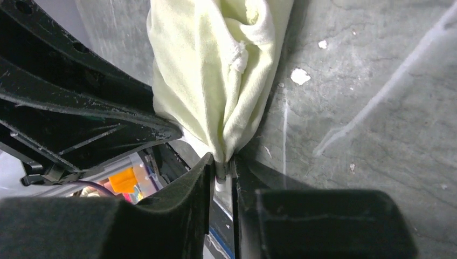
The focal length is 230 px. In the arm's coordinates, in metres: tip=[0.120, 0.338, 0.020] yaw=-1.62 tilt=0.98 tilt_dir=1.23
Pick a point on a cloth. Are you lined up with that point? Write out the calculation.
Cloth: pixel (216, 38)
Going straight down, the gripper lands at: (234, 152)
Error right in the picture ≈ 0.009 m (measured in the arm's xy plane; from this camera angle, the point appears left of the landing spot)
Error up in the picture ≈ 0.077 m
Picture right, in the arm's axes = (cos(yaw), sin(yaw)) = (cos(-1.62), sin(-1.62)) = (-0.049, -0.999)
Picture up, in the arm's axes = (-sin(yaw), cos(yaw)) = (0.999, -0.049)
Move = error right × picture right + error up × picture up = 0.009 × (-0.049, -0.999) + 0.077 × (0.999, -0.049) = (0.076, -0.013) m
Goal = tip + move = (0.120, 0.338) + (0.076, -0.013) = (0.196, 0.325) m
Length of the move = √(0.076² + (-0.013)²) = 0.077 m
Lined up (within 0.02 m)? 0.077 ≥ 0.02, so no
